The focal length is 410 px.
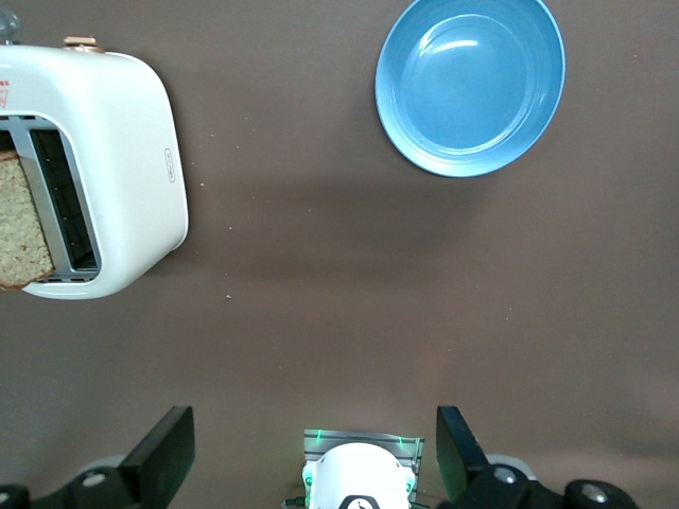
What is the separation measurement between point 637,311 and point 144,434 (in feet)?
2.563

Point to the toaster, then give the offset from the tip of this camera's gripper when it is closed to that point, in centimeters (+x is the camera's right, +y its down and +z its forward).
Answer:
(97,171), offset (-20.0, -13.7, 18.4)

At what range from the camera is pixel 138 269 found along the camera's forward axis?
412 mm

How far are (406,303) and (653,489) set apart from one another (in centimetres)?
54.9

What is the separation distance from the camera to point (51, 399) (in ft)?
2.176

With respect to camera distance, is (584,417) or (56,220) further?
(584,417)

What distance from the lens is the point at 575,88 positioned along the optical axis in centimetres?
45.5

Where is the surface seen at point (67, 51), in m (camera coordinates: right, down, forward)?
(-0.239, -0.180, 0.353)

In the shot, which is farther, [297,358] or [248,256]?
[297,358]

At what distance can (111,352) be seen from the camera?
2.038ft

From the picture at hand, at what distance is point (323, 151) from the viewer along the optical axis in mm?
493

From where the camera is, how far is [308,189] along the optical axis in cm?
51.1

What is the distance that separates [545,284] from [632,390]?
0.782 feet

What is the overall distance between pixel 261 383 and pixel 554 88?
55.1cm

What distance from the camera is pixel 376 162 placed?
19.54 inches

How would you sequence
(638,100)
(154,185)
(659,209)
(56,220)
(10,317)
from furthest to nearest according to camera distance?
(10,317) > (659,209) > (638,100) > (154,185) > (56,220)

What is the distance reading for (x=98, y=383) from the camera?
64.6cm

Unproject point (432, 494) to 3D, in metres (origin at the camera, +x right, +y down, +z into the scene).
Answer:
(0.156, 0.412, 0.713)
